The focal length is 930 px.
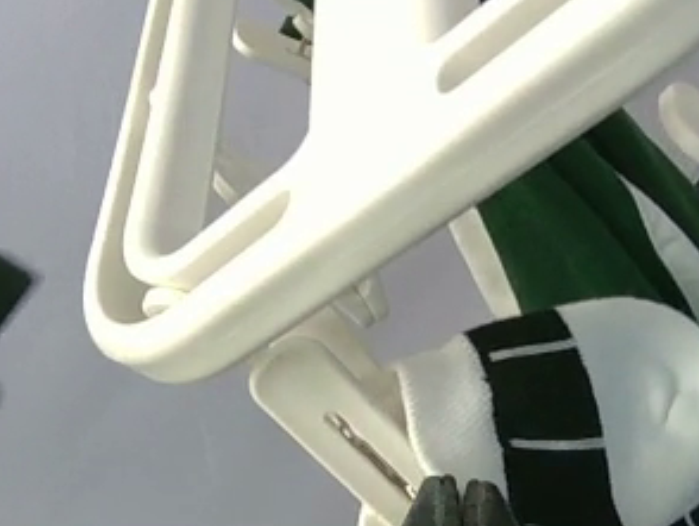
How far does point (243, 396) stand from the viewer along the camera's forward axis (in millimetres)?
675

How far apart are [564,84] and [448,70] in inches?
0.79

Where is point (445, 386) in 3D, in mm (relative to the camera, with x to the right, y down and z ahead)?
(18, 22, 168)

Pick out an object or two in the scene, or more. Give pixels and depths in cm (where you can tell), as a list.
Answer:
- clip [326, 415]: 17.4 cm
- sock [643, 491]: 16.8 cm
- hanger [419, 113]

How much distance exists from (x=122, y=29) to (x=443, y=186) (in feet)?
1.564

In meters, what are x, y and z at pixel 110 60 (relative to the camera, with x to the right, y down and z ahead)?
(-0.133, -0.113, 0.568)

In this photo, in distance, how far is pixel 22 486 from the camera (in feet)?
2.108

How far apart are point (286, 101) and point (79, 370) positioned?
0.218m

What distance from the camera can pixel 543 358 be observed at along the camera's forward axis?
0.575 ft

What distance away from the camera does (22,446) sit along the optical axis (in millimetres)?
631

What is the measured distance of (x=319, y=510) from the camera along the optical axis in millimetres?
743

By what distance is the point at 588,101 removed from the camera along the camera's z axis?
0.372 ft

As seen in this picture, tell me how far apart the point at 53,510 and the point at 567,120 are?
61.9cm

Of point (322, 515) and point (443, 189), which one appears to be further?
point (322, 515)

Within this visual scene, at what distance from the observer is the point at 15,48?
54.8 centimetres

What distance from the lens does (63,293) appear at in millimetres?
602

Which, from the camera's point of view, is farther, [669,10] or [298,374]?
[298,374]
